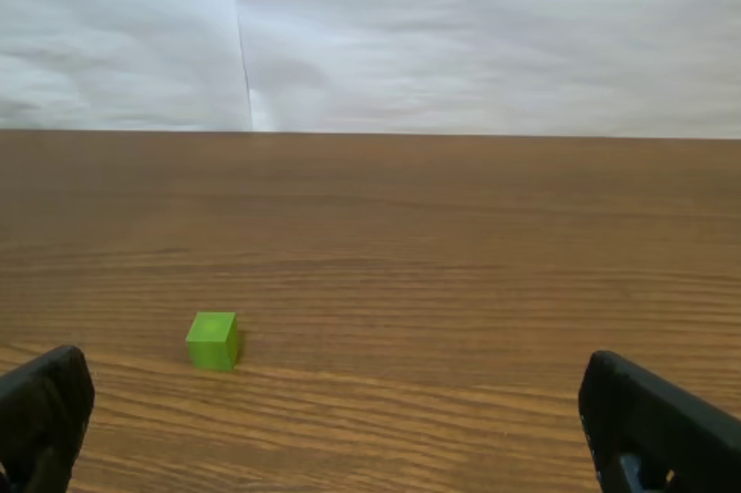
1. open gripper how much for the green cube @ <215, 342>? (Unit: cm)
Probably around 3.2 cm.
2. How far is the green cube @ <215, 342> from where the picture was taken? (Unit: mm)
Close to 319 mm.
